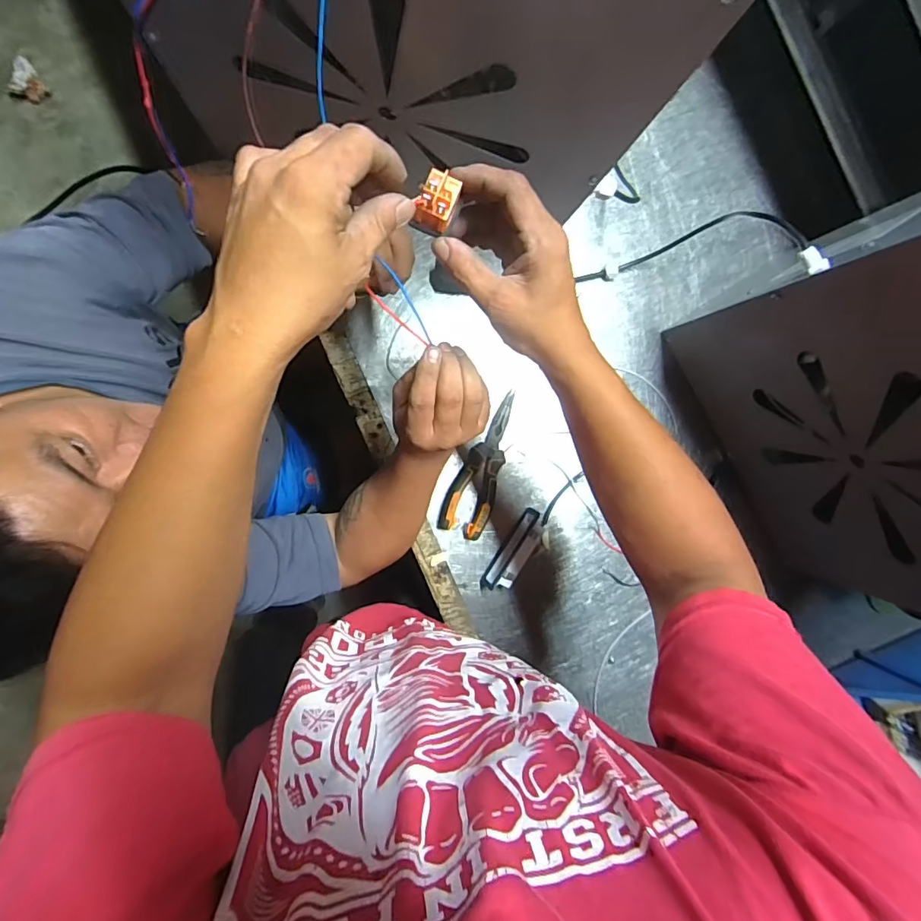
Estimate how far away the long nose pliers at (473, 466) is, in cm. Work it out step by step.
Opposite edges: (513, 391), (463, 533)
Physical size parallel to the image plane ≈ 19.8 cm
Size in pixels = √((513 - 463)² + (533 - 391)²) = 151 px
Focal length ≈ 490 px
Distance from the camera = focal length · physical size / size in pixels = 490 · 19.8 / 151 = 64.3 cm
